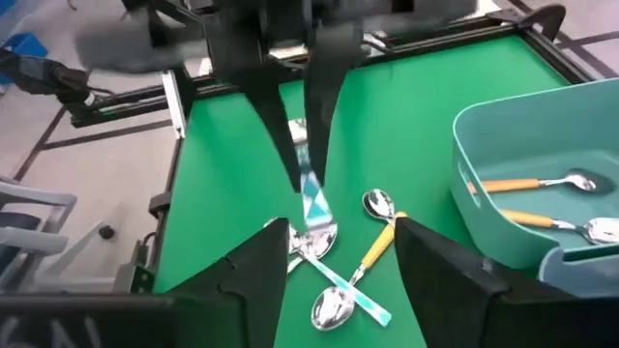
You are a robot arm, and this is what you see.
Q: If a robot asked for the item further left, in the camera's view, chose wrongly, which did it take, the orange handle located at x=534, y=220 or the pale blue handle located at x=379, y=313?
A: the orange handle
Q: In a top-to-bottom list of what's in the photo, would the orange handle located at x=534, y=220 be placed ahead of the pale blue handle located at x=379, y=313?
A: yes
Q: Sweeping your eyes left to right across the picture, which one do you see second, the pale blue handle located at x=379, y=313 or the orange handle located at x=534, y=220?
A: the orange handle
